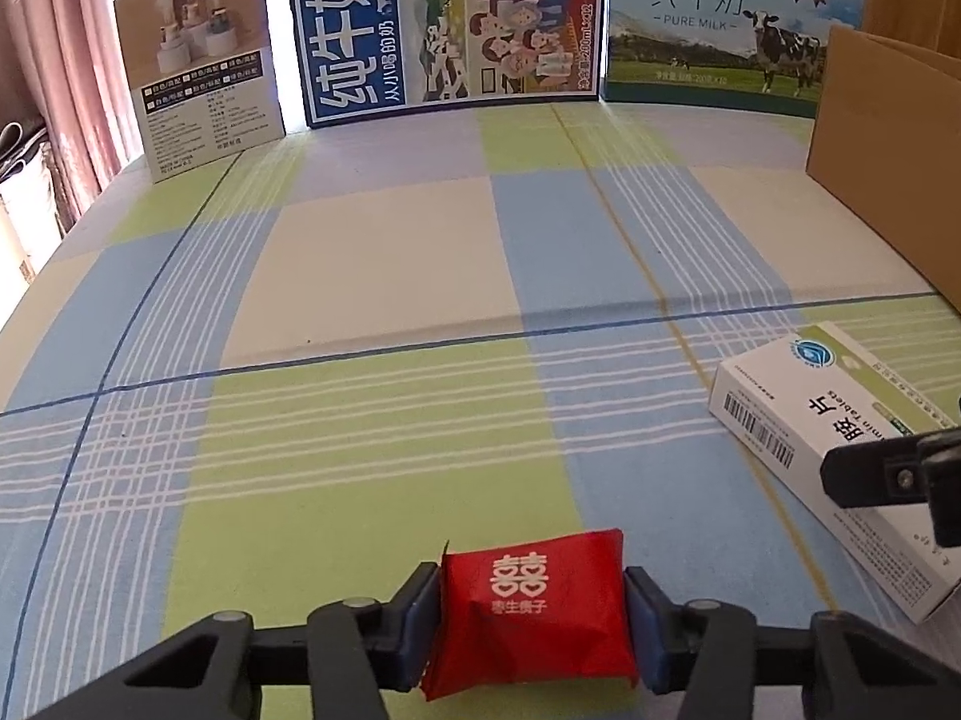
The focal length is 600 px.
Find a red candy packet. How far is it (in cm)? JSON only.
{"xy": [534, 611], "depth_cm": 13.2}
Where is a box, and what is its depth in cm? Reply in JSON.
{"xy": [960, 200], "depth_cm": 25.9}
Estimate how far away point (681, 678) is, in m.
0.097
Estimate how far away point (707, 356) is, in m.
0.258
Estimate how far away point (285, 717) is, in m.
0.146
